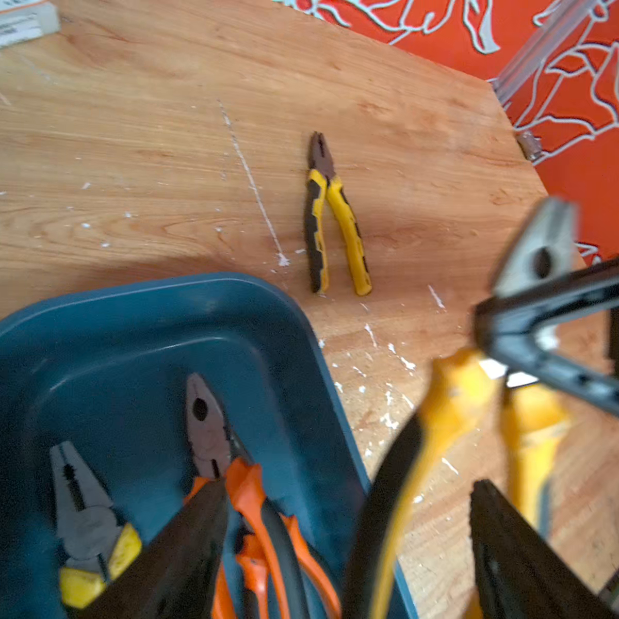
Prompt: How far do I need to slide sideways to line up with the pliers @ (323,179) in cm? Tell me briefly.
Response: 1.9 centimetres left or so.

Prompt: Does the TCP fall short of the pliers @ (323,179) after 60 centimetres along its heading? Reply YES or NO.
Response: NO

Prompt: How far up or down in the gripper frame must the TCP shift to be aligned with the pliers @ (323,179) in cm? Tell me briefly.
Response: Roughly 3.2 centimetres up.

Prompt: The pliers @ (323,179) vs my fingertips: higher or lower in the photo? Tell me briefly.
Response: In the photo, the pliers @ (323,179) appears higher than the fingertips.

